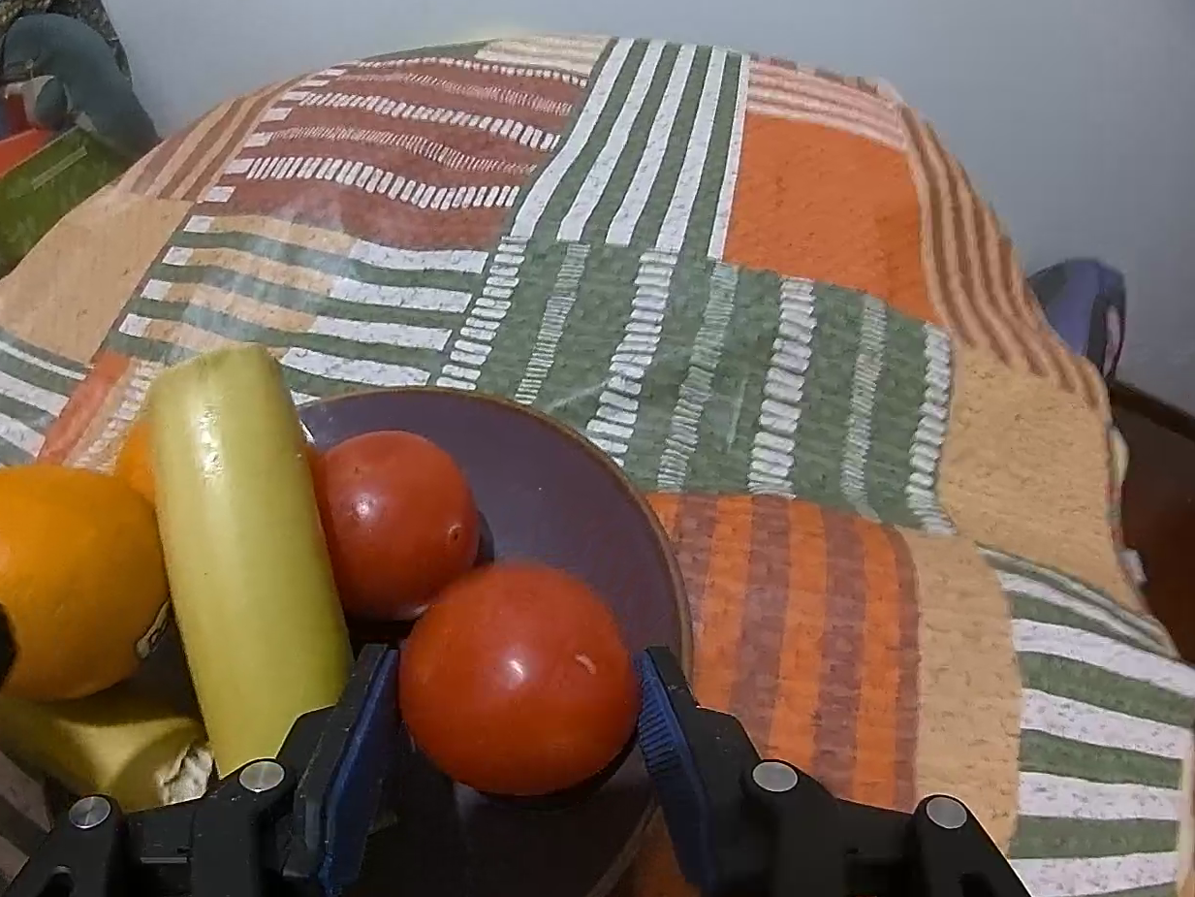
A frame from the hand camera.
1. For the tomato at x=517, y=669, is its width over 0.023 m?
yep
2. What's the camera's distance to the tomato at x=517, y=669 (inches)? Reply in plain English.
The z-distance from the camera to the tomato at x=517, y=669 is 3.9 in.
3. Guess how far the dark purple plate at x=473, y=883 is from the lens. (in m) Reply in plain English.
The distance from the camera to the dark purple plate at x=473, y=883 is 0.109 m.
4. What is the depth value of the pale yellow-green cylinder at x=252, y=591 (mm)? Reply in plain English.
From the lens, the pale yellow-green cylinder at x=252, y=591 is about 110 mm away.
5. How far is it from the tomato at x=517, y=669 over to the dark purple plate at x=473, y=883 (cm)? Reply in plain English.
The dark purple plate at x=473, y=883 lies at a distance from the tomato at x=517, y=669 of about 5.2 cm.
